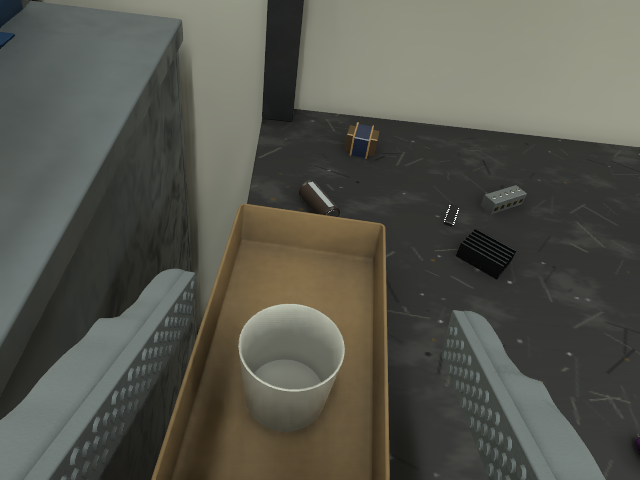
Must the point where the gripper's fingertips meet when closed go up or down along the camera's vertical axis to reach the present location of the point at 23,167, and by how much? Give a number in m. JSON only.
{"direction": "up", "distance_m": 0.063}

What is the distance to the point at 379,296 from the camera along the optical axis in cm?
32.1

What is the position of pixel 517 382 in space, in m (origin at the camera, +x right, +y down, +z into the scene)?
(0.047, 0.034, 0.125)

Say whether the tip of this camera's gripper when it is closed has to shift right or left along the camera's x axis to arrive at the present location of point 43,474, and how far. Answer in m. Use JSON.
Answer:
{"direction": "left", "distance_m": 0.042}

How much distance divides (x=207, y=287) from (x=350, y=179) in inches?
14.42

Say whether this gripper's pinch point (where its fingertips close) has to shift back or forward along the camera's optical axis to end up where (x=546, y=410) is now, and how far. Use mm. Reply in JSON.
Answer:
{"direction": "back", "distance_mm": 51}

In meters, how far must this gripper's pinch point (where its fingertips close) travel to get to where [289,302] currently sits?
0.173

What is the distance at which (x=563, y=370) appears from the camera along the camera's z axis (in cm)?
32.6

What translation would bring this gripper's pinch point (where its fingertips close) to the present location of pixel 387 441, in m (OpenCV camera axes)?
(0.031, 0.069, 0.073)

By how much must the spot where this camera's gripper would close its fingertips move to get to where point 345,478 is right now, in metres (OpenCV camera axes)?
(0.012, 0.094, 0.091)

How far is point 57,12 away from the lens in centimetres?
43.9

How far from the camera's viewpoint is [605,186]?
0.490 meters

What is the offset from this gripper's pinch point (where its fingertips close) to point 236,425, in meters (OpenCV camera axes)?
(-0.044, 0.073, 0.105)

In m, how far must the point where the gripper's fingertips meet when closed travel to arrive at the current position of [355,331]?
0.165

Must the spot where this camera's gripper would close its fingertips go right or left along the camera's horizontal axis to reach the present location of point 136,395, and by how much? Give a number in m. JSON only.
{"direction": "left", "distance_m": 0.041}

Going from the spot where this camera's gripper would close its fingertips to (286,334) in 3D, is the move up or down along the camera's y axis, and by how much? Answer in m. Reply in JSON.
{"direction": "down", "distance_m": 0.028}

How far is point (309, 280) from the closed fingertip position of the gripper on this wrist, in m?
0.187

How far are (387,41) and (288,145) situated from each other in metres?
0.143

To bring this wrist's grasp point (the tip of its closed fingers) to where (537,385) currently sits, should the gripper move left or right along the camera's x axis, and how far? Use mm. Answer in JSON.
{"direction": "right", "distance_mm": 52}

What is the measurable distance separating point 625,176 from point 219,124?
0.415 meters
